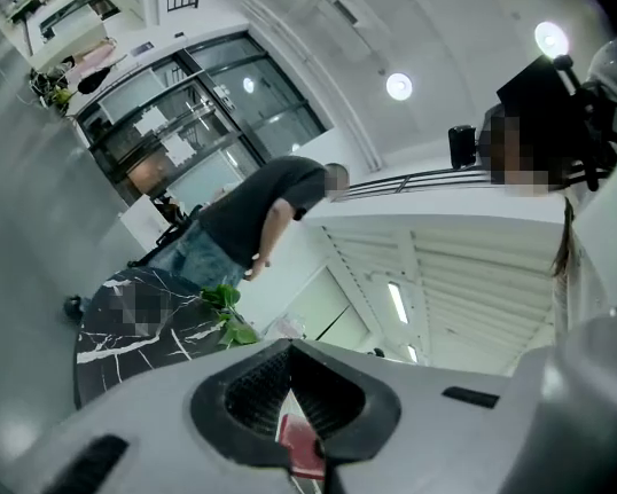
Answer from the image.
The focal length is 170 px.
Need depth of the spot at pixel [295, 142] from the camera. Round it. Roughly 3.6 meters.
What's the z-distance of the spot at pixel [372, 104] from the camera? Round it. Roughly 3.1 meters.
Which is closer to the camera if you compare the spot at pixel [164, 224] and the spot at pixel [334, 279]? The spot at pixel [164, 224].
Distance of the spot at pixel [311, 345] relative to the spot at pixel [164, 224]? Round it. Roughly 2.7 meters.
